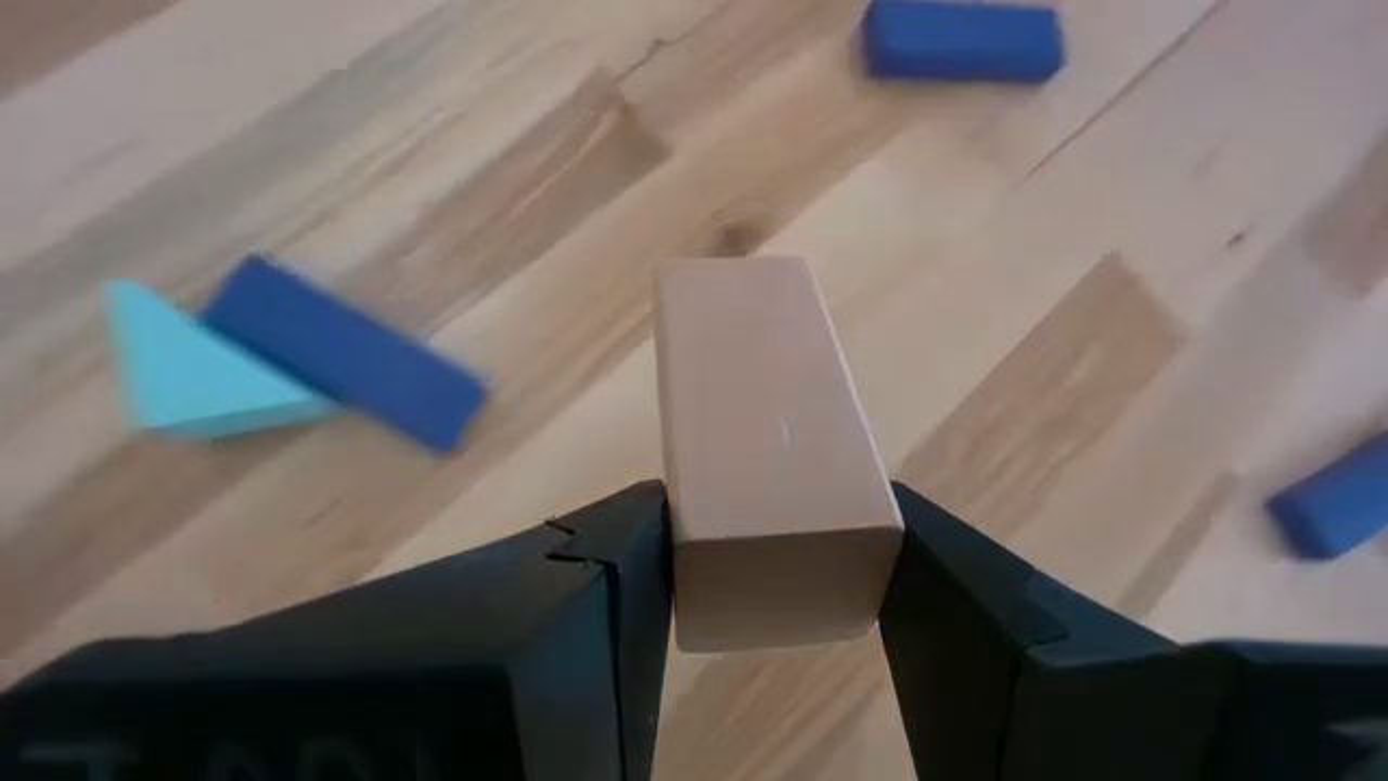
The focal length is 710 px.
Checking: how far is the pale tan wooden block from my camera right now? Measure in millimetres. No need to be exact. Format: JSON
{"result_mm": 95}

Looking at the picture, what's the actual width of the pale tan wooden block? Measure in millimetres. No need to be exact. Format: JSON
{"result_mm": 29}

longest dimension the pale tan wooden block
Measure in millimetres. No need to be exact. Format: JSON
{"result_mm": 67}

